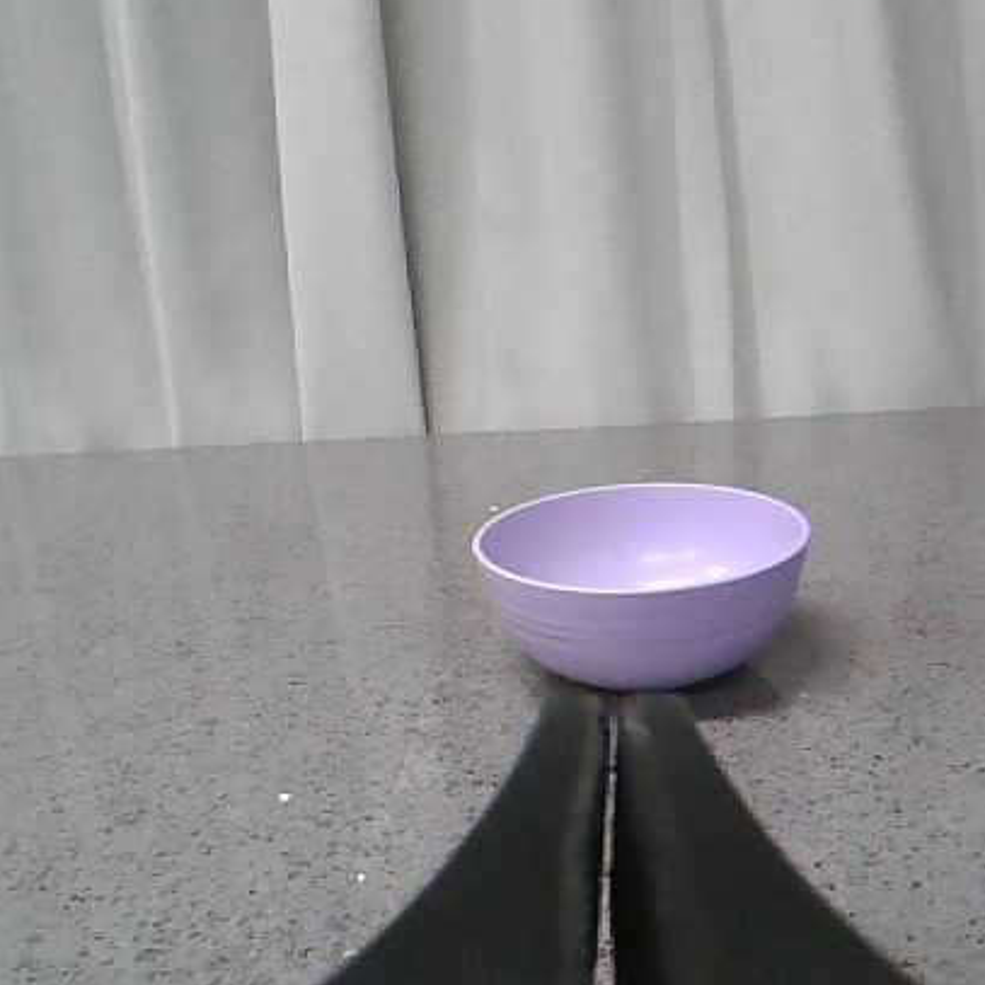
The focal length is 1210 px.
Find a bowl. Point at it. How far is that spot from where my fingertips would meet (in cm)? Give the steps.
Where the fingertips would meet: at (617, 786), depth ~ 12.0 cm
Bowl: at (657, 594), depth ~ 41.4 cm
Forward = object depth - fingertip depth = 41.4 - 12.0 = 29.4 cm
Right of the fingertips ~ 1.4 cm
Down from the fingertips ~ 0.8 cm
Distance = sqrt(forward**2 + right**2 + down**2) = sqrt(29.4**2 + 1.4**2 + 0.8**2) = 29.4 cm
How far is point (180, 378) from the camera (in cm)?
90.9
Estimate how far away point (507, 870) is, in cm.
8.4
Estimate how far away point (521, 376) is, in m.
0.923
